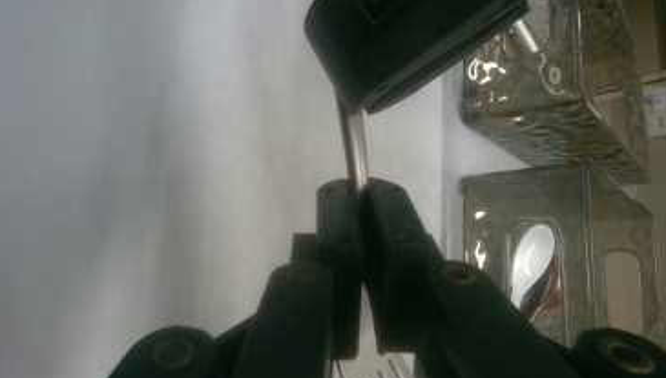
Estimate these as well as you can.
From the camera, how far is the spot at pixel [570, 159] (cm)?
34.4 centimetres
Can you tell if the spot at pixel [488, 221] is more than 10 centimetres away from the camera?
Yes
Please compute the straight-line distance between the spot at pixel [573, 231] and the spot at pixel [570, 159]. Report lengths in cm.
15.1 centimetres
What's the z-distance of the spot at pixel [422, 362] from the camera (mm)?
74 millimetres
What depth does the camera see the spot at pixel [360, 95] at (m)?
0.081 metres
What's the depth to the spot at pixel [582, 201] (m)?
0.220 metres
